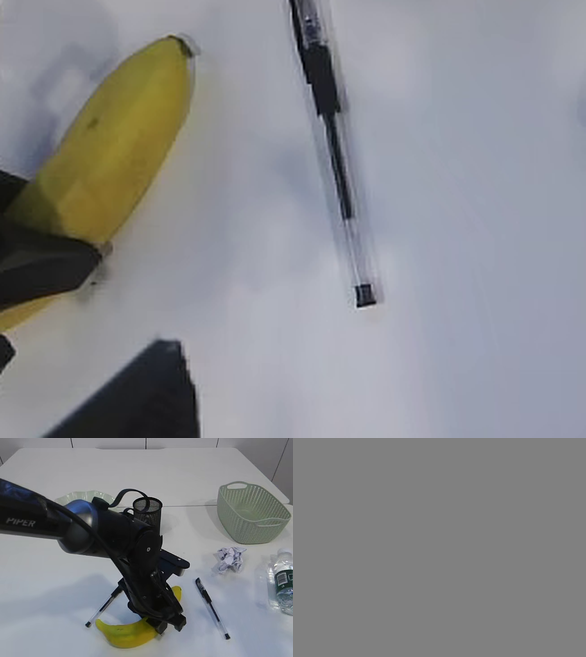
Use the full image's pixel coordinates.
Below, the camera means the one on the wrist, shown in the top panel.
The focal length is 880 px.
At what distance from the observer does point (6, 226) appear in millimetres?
348

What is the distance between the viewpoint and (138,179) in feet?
1.269

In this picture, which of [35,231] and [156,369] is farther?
[35,231]

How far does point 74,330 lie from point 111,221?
5.9 centimetres

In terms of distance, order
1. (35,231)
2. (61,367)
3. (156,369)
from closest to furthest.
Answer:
(156,369), (35,231), (61,367)

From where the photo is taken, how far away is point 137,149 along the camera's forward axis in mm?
380

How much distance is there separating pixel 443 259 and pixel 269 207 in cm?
8.1

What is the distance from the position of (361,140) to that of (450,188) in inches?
1.76

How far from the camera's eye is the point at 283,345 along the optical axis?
1.236 ft

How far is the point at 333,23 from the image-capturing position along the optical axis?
0.382 meters

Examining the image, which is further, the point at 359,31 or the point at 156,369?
the point at 359,31

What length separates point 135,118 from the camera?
0.377 m

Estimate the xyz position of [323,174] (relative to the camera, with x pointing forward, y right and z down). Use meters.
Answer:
(0.377, 0.013, -0.019)

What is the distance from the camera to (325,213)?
14.76 inches

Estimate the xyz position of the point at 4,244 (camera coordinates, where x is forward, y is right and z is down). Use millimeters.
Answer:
(339, -104, 9)

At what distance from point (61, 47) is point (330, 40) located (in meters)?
0.136

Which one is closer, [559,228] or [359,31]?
[559,228]

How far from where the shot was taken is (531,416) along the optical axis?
0.334 metres

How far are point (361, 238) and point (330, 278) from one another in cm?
2.1

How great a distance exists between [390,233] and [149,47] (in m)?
0.133

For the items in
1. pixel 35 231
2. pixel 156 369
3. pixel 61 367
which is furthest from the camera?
pixel 61 367

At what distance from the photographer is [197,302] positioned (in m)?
0.394

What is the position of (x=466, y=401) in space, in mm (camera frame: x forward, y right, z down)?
(344, 68, 72)
